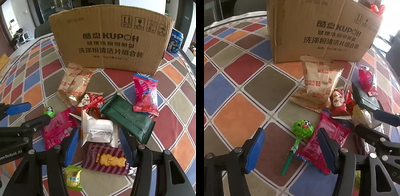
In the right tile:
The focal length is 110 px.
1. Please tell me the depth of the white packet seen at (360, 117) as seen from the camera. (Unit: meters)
Roughly 0.129 meters from the viewpoint.
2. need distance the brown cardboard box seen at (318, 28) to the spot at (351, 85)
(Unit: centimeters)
About 12.2 centimeters, straight-line.
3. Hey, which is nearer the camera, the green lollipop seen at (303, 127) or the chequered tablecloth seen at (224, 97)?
The green lollipop is in front.
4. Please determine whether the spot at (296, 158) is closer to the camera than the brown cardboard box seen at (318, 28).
Yes
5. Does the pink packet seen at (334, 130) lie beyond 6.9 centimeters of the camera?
Yes
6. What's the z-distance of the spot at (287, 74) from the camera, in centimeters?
Approximately 18.6 centimeters.
